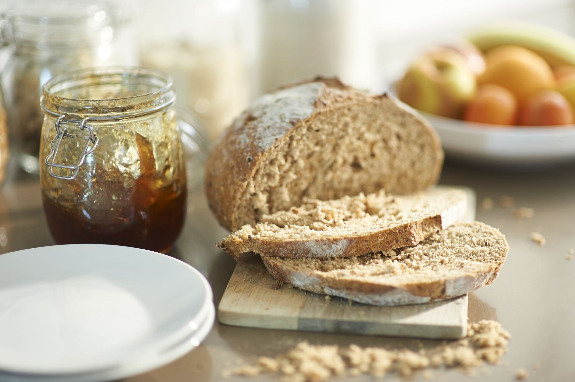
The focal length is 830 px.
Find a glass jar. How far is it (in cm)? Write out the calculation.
Position in the image: (112, 158)
Edges: (100, 68), (124, 244)
Size in the image = √((124 - 100)² + (244 - 68)²) = 178 px
Real size ≈ 12.2 cm
Distance = focal length × real size / size in the image = 830 × 12.2 / 178 = 56.9 cm
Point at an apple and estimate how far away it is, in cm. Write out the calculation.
Position in the image: (438, 84)
Edges: (398, 91), (474, 77)
Size in the image = √((474 - 398)² + (91 - 77)²) = 77 px
Real size ≈ 7.5 cm
Distance = focal length × real size / size in the image = 830 × 7.5 / 77 = 80.8 cm
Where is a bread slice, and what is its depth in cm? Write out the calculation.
Position in the image: (404, 268)
Edges: (272, 275), (505, 256)
Size in the image = √((505 - 272)² + (275 - 256)²) = 234 px
Real size ≈ 15.6 cm
Distance = focal length × real size / size in the image = 830 × 15.6 / 234 = 55.3 cm
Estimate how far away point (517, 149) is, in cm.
73.4
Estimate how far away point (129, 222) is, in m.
0.57
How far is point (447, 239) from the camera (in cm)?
59.6
